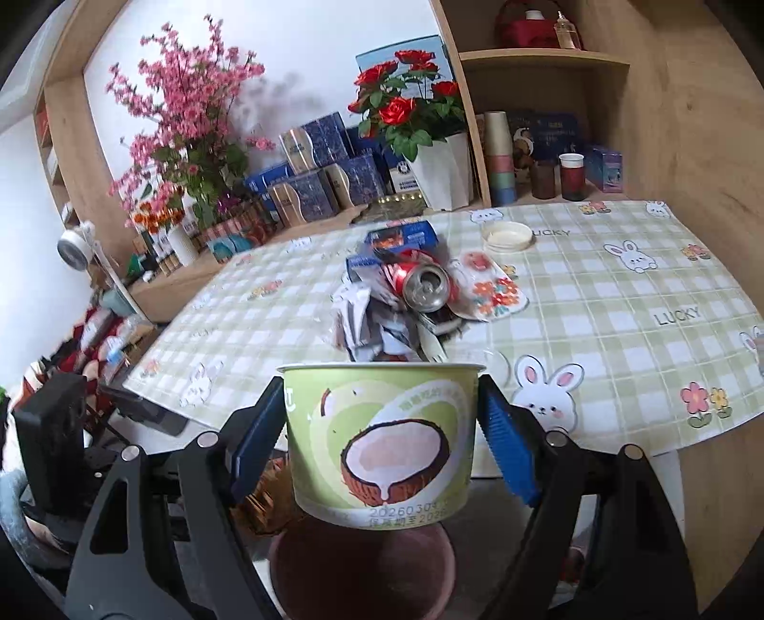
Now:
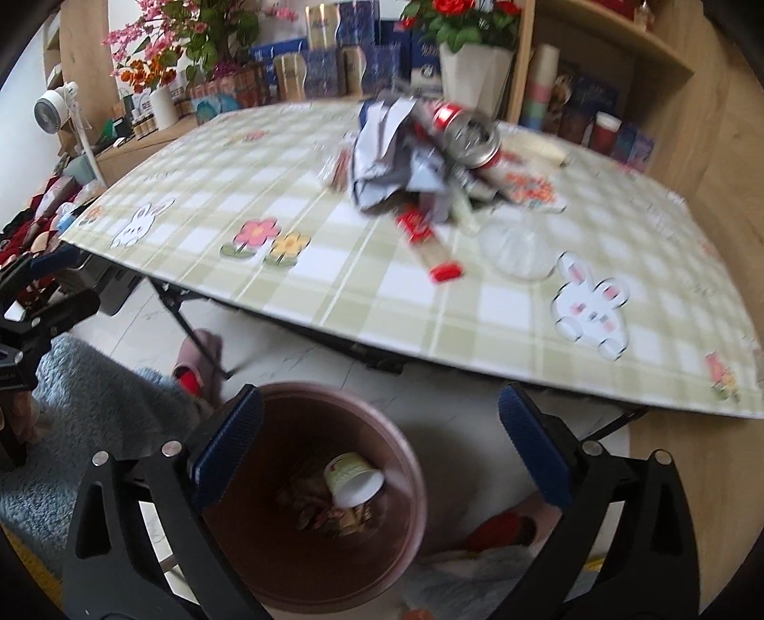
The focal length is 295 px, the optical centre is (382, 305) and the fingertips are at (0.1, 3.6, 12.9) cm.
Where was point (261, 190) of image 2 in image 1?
[288, 353]
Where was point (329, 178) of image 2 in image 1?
[333, 342]
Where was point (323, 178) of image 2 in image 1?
[329, 342]
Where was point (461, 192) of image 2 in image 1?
[429, 332]
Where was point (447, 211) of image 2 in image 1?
[419, 357]
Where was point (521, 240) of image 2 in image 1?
[483, 359]
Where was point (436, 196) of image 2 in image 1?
[406, 355]
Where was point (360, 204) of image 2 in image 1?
[358, 362]
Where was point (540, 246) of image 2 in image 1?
[498, 360]
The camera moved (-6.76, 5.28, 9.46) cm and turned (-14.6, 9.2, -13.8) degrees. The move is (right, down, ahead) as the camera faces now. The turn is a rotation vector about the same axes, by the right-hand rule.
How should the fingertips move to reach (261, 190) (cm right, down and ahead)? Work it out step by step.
In image 1: (288, 353)
Lens distortion: too large to triangulate
Depth by eye ≈ 27.9 cm
Right of the camera ≈ -12.9 cm
Down from the camera ≈ -12.3 cm
Offset = (right, down, depth) − fingertips = (-12.9, -12.3, 27.9) − (0.1, 3.6, 12.9) = (-13.0, -15.9, 15.0) cm
Between the fingers? no
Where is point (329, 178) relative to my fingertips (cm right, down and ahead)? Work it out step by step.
In image 1: (333, 342)
Lens distortion: too large to triangulate
Depth by eye ≈ 26.2 cm
Right of the camera ≈ -5.1 cm
Down from the camera ≈ -12.2 cm
Offset = (right, down, depth) − fingertips = (-5.1, -12.2, 26.2) − (0.1, 3.6, 12.9) = (-5.2, -15.8, 13.3) cm
Between the fingers? no
